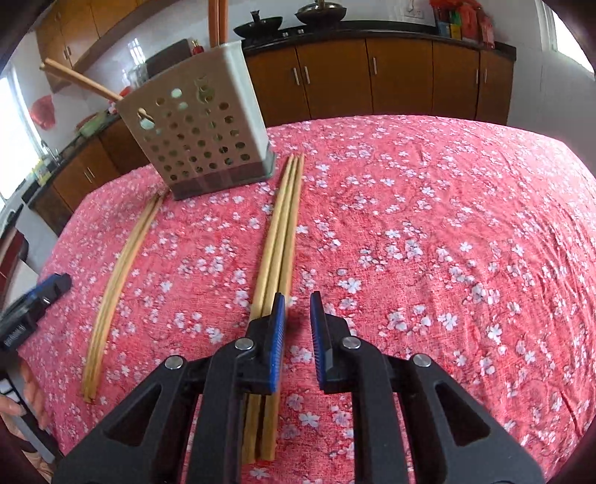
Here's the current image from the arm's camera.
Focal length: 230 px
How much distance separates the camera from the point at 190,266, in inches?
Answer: 6.9 in.
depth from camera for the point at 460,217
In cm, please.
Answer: 15.3 cm.
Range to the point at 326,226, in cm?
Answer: 17.5 cm.
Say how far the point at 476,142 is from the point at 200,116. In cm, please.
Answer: 33.3 cm.
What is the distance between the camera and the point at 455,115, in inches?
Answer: 42.9 in.
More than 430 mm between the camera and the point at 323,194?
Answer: No.
